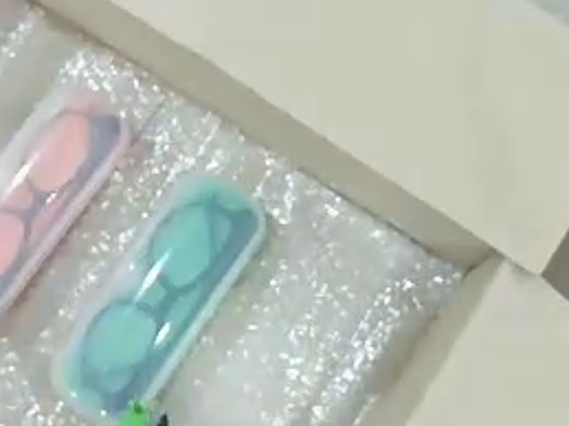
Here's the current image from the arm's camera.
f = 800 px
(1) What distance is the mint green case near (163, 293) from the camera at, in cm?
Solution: approximately 47.5 centimeters
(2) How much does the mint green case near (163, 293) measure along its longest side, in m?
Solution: approximately 0.169 meters
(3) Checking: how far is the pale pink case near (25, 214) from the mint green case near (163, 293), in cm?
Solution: approximately 10.8 centimeters
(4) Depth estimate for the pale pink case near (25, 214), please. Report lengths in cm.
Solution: approximately 48.6 centimeters
